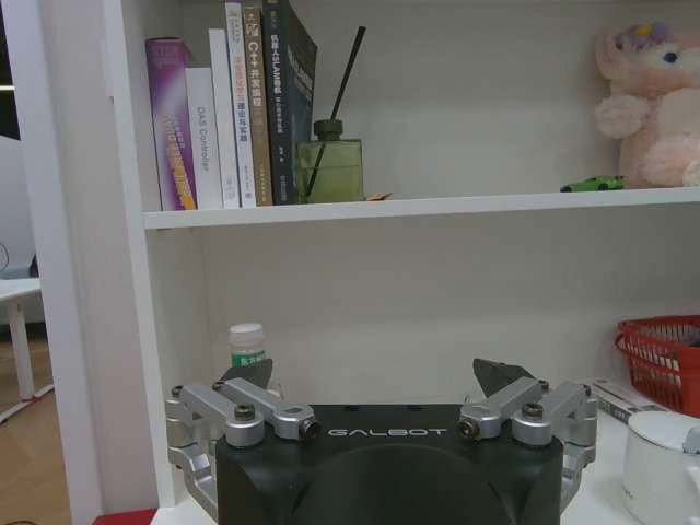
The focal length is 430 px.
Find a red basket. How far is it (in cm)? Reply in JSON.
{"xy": [654, 345], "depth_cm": 68.4}
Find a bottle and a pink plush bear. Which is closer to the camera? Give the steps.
Bottle: at (246, 338), depth ≈ 51.4 cm
Pink plush bear: at (650, 65), depth ≈ 66.2 cm
Comparison: 51.4 < 66.2
Closer to the camera: bottle
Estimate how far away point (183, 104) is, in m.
0.514
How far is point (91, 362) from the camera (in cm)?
72.8
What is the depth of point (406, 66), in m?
0.712
